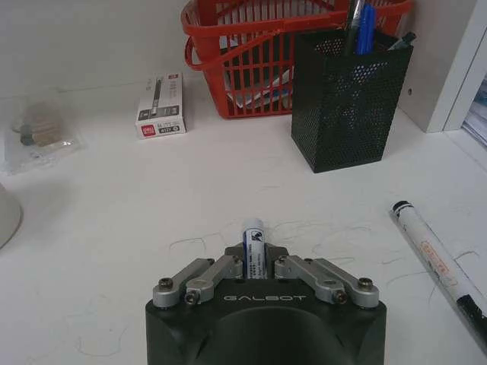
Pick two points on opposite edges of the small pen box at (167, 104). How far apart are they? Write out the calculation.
Actual span: about 5.8 cm
Endpoints: (139, 106), (183, 103)
Span in the image = sqrt((183 - 139)^2 + (106 - 103)^2) = 44 px
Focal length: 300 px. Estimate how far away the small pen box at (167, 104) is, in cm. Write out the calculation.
Distance from the camera = focal length * actual span / span in the image = 300 * 5.8 / 44 = 39.5 cm
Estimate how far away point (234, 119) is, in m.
0.385
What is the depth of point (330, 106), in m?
0.249
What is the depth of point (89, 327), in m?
0.196
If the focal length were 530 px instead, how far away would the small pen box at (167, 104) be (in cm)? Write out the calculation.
Distance from the camera = focal length * actual span / span in the image = 530 * 5.8 / 44 = 69.9 cm
